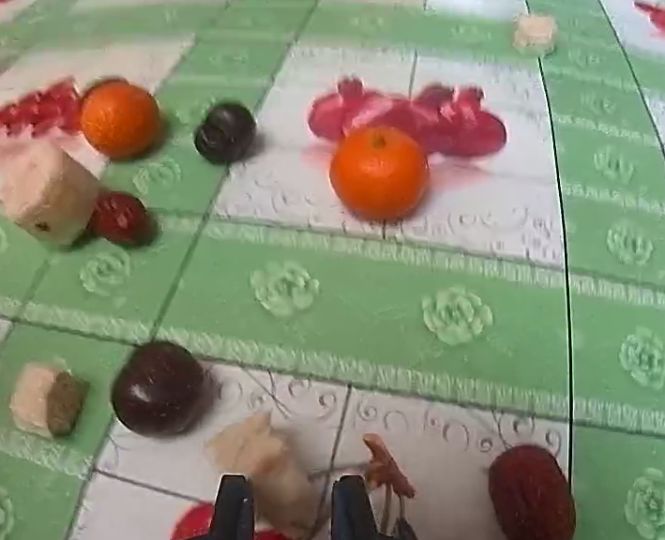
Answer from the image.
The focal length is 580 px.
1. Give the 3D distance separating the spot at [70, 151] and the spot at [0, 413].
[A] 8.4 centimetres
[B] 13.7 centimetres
[B]
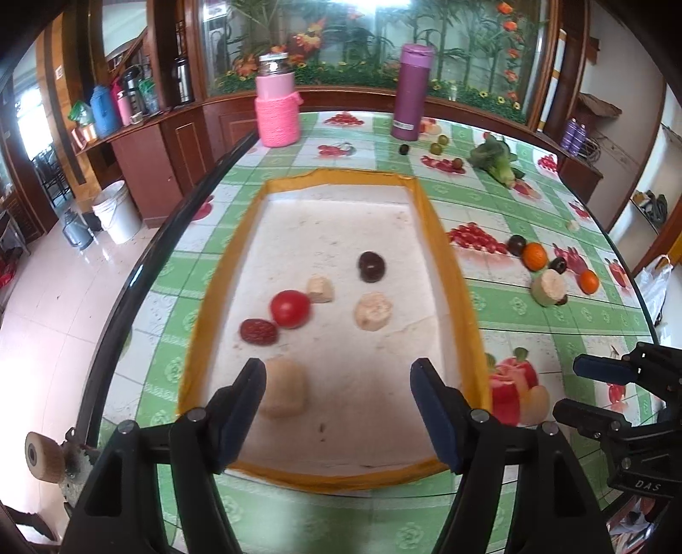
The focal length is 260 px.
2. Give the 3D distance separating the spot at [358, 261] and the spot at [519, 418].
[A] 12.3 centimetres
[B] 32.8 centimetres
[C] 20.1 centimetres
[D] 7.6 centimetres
[C]
